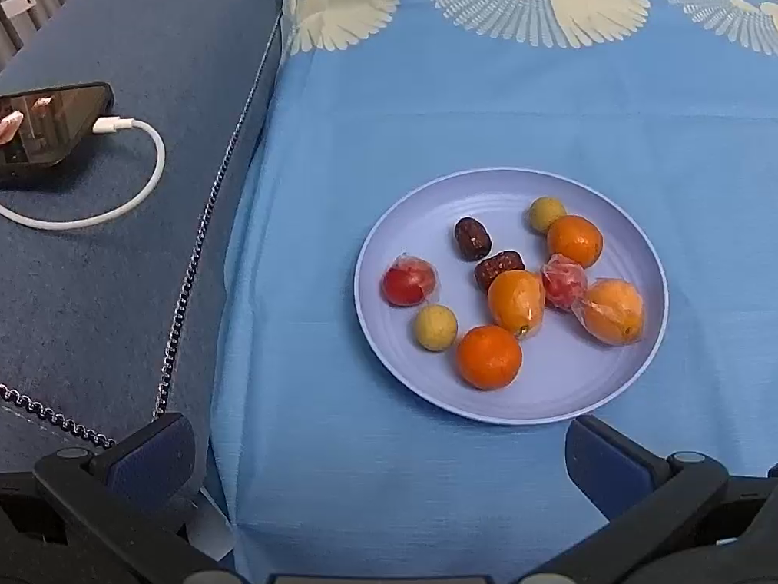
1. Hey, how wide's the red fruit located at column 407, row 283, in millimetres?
31 mm.
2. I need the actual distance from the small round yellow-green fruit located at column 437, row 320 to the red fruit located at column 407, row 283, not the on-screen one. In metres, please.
0.032 m.
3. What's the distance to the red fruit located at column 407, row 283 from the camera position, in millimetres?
352 mm.
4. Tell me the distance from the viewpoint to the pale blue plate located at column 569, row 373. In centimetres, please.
32.7 cm.
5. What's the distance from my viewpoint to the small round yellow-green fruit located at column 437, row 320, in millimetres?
337 mm.
